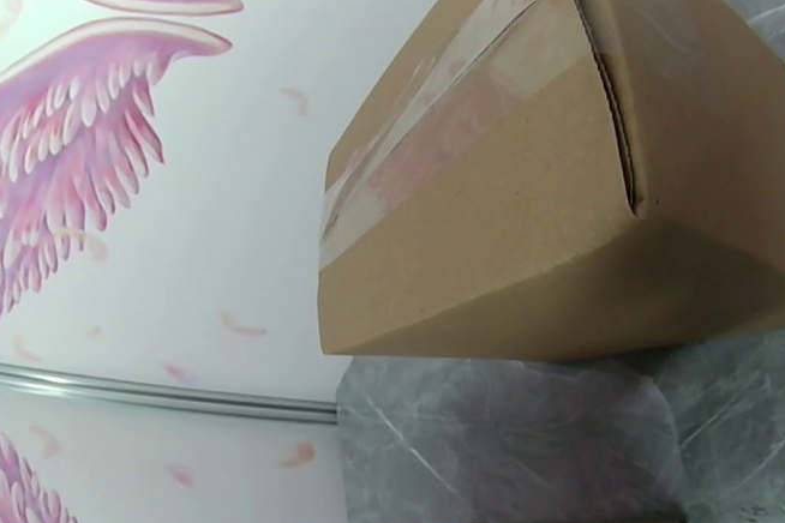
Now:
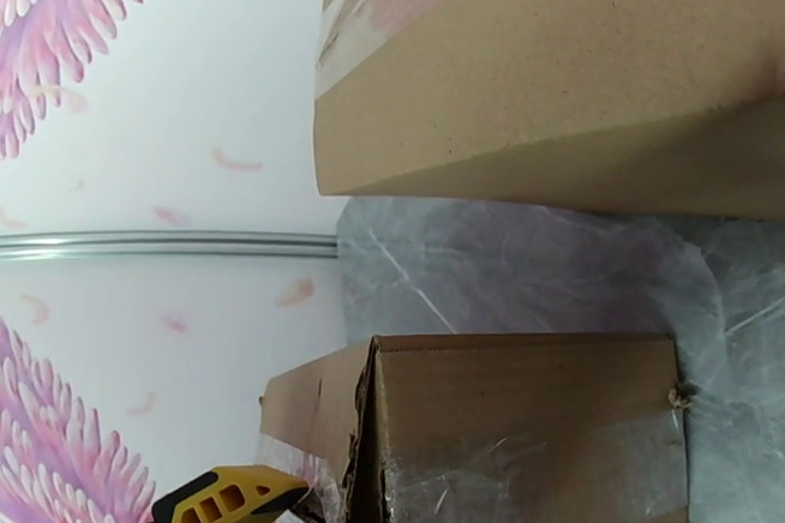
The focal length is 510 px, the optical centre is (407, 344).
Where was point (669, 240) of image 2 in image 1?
[626, 376]
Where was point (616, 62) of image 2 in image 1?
[520, 235]
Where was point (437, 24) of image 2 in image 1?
[411, 212]
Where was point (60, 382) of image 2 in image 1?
[67, 515]
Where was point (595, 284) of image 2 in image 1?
[567, 426]
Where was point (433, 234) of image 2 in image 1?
[425, 397]
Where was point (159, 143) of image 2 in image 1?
[172, 301]
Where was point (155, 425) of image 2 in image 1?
out of view
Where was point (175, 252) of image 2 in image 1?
[183, 409]
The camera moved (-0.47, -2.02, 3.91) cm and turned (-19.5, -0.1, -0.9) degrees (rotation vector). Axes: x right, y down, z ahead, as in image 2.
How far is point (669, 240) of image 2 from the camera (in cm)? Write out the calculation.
Match in image 1: (626, 376)
Lens distortion: too large to triangulate
Estimated depth ≈ 23.5 cm
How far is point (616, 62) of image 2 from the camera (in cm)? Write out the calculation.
Match in image 1: (520, 235)
Lens distortion: too large to triangulate
Estimated depth ≈ 6.6 cm
